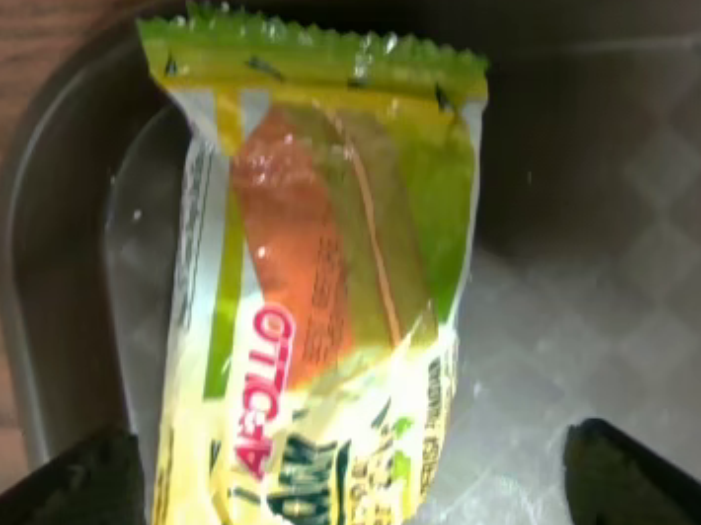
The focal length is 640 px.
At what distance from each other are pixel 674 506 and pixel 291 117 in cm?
7.4

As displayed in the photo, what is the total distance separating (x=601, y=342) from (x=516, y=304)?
0.019 meters

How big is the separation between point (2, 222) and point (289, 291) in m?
0.059

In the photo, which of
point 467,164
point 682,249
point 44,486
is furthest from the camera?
point 682,249

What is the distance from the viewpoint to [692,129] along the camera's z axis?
118 mm

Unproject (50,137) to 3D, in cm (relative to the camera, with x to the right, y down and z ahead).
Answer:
(-5.5, -2.3, 11.6)

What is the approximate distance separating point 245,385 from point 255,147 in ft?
0.139

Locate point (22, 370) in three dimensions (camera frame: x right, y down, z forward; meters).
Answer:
(-0.065, 0.021, 0.128)

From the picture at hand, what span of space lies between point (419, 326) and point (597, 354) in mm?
44

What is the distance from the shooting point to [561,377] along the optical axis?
0.132 meters

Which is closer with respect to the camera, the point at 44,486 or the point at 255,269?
the point at 44,486

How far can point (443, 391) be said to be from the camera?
0.386 feet

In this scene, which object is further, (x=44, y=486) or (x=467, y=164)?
(x=467, y=164)

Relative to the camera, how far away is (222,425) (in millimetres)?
118

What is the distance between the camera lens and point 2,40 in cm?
12.1

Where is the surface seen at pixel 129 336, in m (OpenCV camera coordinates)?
(-0.046, 0.015, 0.133)

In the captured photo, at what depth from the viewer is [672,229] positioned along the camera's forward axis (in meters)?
0.123

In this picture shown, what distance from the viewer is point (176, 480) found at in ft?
0.399

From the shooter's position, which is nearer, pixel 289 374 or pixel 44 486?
pixel 44 486

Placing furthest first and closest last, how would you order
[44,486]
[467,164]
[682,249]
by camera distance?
1. [682,249]
2. [467,164]
3. [44,486]

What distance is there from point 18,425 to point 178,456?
0.046 metres

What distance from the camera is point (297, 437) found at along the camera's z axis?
11.7cm

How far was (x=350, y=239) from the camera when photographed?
107mm
